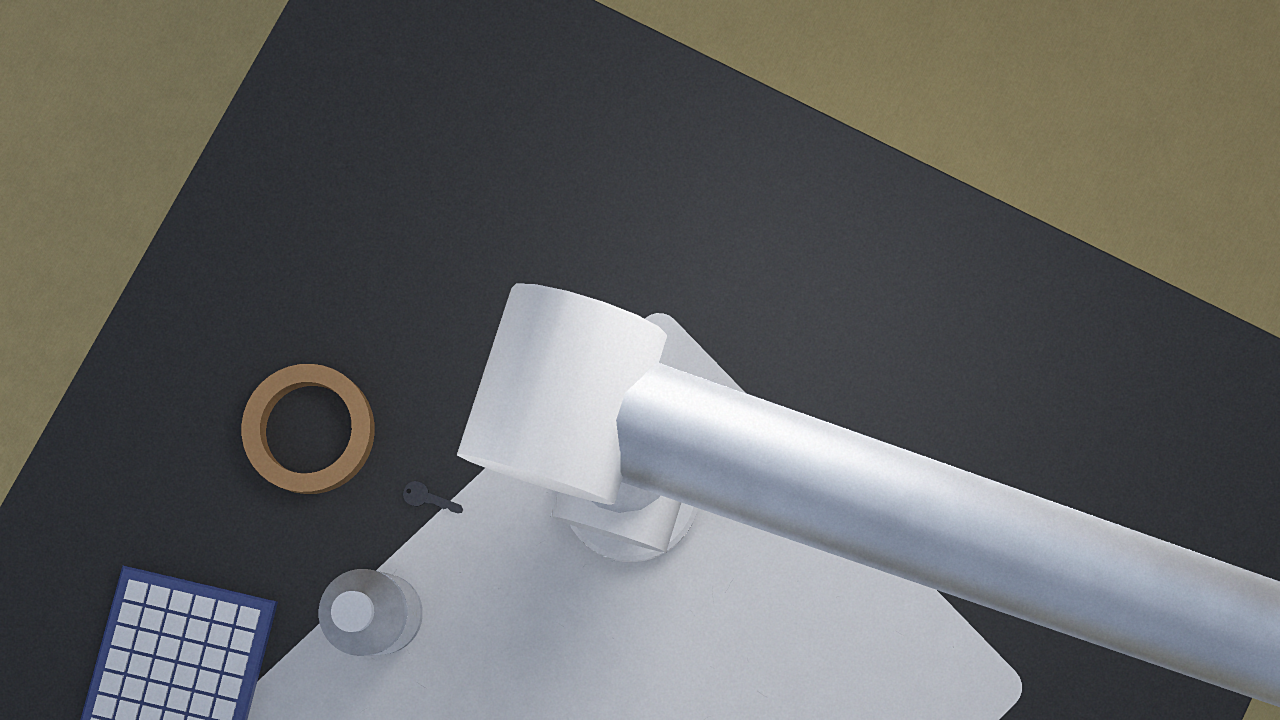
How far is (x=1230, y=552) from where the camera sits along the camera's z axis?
4.811 feet

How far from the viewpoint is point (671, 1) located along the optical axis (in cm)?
218.8

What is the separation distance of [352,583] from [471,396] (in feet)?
0.709

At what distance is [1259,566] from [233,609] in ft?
2.765

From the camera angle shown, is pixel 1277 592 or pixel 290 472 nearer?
pixel 1277 592

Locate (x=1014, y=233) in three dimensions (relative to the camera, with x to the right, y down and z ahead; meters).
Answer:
(0.318, -0.107, 1.509)

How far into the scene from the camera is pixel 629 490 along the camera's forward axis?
1.132 m

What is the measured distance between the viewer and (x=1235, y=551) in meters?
1.467

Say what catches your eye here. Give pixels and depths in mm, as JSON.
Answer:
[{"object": "bottle", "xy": [370, 613], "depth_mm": 1310}]

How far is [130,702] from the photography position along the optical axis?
1.437 meters

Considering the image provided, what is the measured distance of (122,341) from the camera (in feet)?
4.921

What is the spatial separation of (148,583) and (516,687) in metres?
0.313

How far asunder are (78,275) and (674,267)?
3.114 ft

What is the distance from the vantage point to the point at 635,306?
150.2 centimetres

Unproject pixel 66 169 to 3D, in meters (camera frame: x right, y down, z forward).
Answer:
(-0.697, -0.232, 2.161)

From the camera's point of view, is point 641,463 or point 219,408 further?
point 219,408

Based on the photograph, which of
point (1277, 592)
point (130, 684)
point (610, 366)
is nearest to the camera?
point (610, 366)

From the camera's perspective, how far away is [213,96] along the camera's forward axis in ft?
7.131
